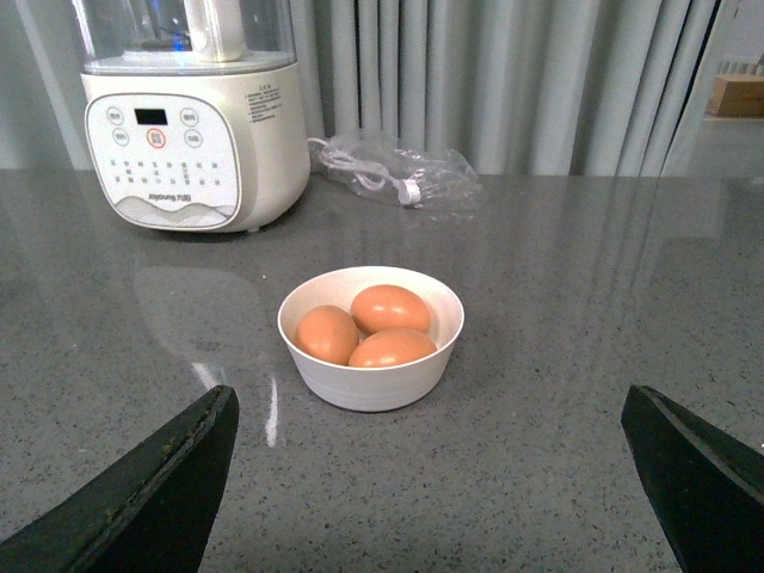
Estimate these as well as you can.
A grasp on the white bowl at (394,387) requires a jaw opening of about 0.108 m.
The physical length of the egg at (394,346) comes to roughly 0.050 m.
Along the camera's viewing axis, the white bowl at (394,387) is 0.276 m out.
